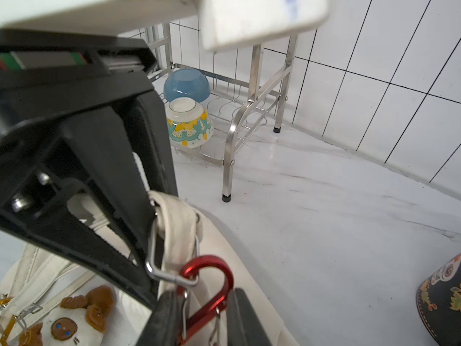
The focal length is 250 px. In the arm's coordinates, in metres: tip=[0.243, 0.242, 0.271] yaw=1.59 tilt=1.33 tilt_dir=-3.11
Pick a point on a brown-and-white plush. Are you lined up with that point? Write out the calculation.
Brown-and-white plush: at (76, 326)
Going straight down, the gripper lands at: (203, 302)
Gap right in the picture: about -0.148 m
Gap up in the picture: about 0.058 m, after correcting for the viewing angle (in raw pixels, the point is below the landing spot)
Picture right, in the arm's axes = (cos(yaw), sin(yaw)) = (cos(1.59), sin(1.59)) = (-0.019, 1.000)
Picture up, in the arm's axes = (-sin(yaw), cos(yaw)) = (-1.000, -0.019)
Move = gap right * picture right + gap up * picture up = -0.148 * (-0.019, 1.000) + 0.058 * (-1.000, -0.019) = (-0.055, -0.149) m
Goal = tip + move = (0.243, 0.242) + (-0.055, -0.149) = (0.188, 0.093) m
Distance to move = sqrt((-0.055)^2 + (-0.149)^2) = 0.159 m
Lined up (within 0.02 m)? 0.159 >= 0.02, so no
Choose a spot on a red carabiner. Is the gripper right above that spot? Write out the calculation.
Red carabiner: at (206, 261)
Going straight down, the gripper lands at: (203, 302)
Gap right in the picture: about 0.001 m
Gap up in the picture: about 0.008 m
Picture right, in the arm's axes = (cos(yaw), sin(yaw)) = (cos(1.59), sin(1.59)) = (-0.019, 1.000)
Picture up, in the arm's axes = (-sin(yaw), cos(yaw)) = (-1.000, -0.019)
Move = gap right * picture right + gap up * picture up = 0.001 * (-0.019, 1.000) + 0.008 * (-1.000, -0.019) = (-0.008, 0.001) m
Goal = tip + move = (0.243, 0.242) + (-0.008, 0.001) = (0.235, 0.243) m
Distance to move = sqrt((-0.008)^2 + 0.001^2) = 0.008 m
Lined up (within 0.02 m)? 0.008 < 0.02, so yes
